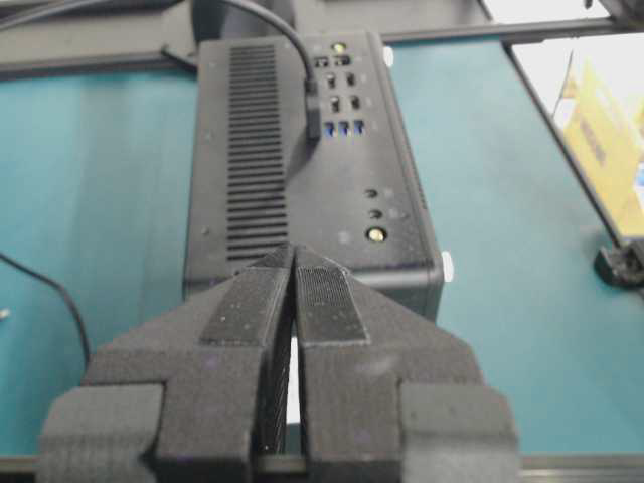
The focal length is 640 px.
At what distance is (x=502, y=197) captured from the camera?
0.62m

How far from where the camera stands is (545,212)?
23.69 inches

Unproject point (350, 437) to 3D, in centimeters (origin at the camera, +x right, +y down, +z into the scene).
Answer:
(0.5, 2.4, 7.7)

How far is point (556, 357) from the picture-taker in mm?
489

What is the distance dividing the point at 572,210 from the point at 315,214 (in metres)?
0.38

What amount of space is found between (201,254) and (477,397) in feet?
0.76

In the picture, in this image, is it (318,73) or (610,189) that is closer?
(318,73)

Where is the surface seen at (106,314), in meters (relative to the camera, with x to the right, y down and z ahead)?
(-0.168, 0.064, 0.527)

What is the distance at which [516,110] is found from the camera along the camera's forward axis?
0.72 meters

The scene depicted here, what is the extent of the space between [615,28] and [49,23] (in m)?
0.76

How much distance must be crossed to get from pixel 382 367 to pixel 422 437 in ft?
0.04

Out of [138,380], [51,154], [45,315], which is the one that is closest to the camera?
[138,380]

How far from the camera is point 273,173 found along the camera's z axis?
34.3 cm

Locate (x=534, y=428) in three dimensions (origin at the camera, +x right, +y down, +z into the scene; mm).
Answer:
(158, 134, 449)

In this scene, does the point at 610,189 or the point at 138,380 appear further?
the point at 610,189

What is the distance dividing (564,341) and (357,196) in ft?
0.87

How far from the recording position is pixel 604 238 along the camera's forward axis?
0.58 m

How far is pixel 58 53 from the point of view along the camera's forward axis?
82.8 cm

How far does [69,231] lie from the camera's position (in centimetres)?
59.5

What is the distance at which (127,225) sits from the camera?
599 millimetres

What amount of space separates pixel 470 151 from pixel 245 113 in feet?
1.16

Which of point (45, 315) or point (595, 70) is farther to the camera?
point (595, 70)

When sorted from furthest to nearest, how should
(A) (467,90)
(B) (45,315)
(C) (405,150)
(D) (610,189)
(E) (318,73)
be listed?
(A) (467,90)
(D) (610,189)
(B) (45,315)
(E) (318,73)
(C) (405,150)
